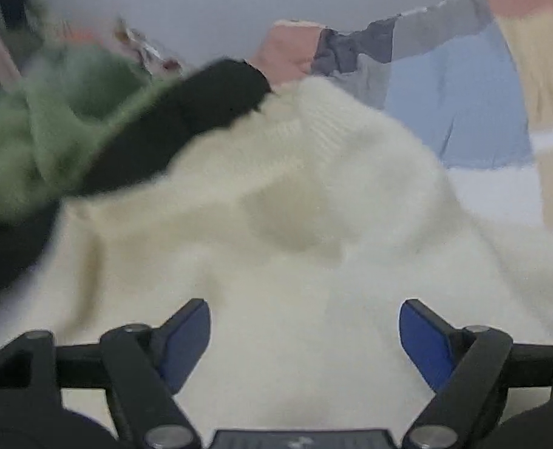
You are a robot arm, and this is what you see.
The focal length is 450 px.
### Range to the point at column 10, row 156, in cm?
It's about 67.1cm away.

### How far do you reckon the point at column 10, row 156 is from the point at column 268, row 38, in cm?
50.8cm or so.

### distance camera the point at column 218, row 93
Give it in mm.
That's 679mm.

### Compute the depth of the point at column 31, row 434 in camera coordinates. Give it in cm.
Somewhere near 5.4cm.

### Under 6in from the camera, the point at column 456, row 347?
yep

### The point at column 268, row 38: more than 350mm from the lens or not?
yep

